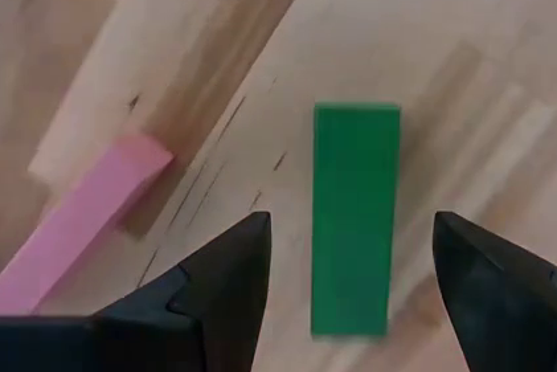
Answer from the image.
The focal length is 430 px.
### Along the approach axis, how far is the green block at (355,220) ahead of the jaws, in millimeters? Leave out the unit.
22

